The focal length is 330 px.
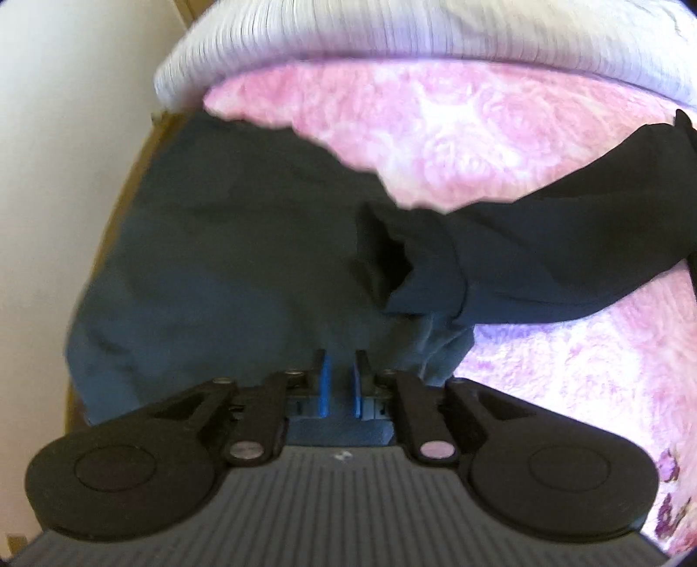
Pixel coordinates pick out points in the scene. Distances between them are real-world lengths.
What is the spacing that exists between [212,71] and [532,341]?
62.7 centimetres

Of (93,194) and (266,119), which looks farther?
(93,194)

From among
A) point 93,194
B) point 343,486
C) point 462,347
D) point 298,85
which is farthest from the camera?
point 93,194

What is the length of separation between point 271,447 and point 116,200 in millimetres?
1461

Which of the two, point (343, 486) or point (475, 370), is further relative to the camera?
point (475, 370)

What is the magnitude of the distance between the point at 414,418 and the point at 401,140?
13.85 inches

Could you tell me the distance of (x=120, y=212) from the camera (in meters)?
1.136

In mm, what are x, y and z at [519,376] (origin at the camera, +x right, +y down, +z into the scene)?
(147, 83, 225)

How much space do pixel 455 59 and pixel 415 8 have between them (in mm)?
115

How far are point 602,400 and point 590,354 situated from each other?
4.5 cm

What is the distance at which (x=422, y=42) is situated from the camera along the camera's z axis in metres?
0.425

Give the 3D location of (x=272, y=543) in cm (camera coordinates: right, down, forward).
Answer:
(-1.1, 4.3, 3.7)

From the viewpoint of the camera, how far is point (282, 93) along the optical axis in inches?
16.87

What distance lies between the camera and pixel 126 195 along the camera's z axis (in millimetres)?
1159

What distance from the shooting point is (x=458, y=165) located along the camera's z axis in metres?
0.332

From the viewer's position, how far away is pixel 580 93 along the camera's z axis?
371mm

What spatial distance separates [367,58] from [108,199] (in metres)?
1.192

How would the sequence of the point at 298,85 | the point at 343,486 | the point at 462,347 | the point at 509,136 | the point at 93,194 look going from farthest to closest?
the point at 93,194, the point at 298,85, the point at 509,136, the point at 462,347, the point at 343,486

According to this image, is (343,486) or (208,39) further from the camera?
(208,39)

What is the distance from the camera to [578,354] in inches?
8.68

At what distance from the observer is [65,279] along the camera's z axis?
869 millimetres

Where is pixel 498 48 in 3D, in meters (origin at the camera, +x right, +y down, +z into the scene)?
(0.271, -0.389, 0.399)

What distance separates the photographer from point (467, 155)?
338mm
